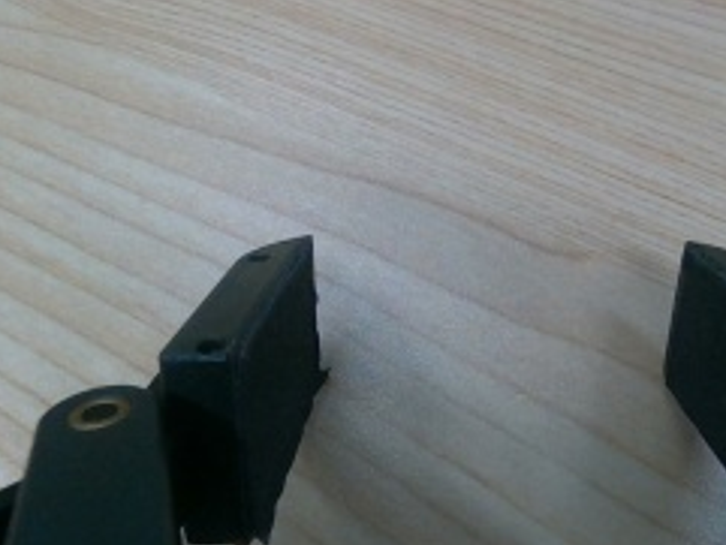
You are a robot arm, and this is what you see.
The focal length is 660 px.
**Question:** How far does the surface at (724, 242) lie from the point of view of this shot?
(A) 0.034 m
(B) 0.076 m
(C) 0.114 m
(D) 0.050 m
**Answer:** C

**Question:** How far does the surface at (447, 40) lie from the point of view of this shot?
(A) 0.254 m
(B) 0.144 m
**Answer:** B

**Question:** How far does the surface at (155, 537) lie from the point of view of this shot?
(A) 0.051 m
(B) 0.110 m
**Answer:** A

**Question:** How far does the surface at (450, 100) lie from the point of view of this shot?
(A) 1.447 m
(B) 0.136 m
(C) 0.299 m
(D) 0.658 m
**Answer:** B

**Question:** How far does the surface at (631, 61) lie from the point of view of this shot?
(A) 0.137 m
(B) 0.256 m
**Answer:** A

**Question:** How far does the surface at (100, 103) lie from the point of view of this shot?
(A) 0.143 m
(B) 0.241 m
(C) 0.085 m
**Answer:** A

